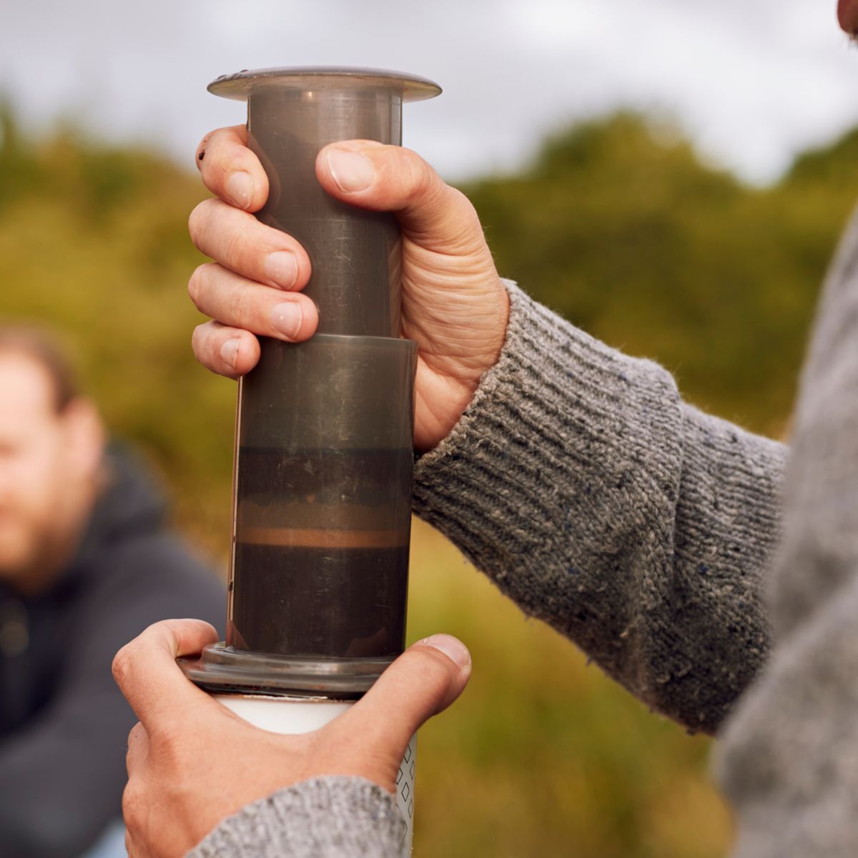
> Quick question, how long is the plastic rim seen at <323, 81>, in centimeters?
8.6
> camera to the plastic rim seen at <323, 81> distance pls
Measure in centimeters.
66.2
